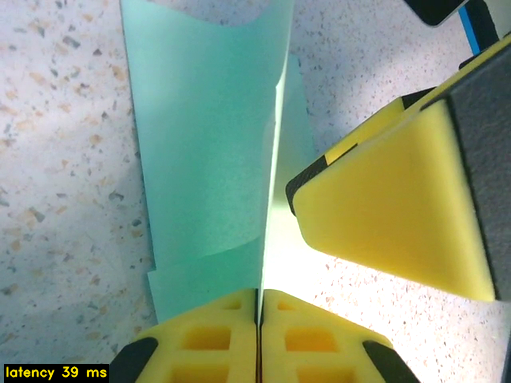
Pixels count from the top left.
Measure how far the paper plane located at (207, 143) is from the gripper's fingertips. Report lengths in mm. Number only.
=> 66
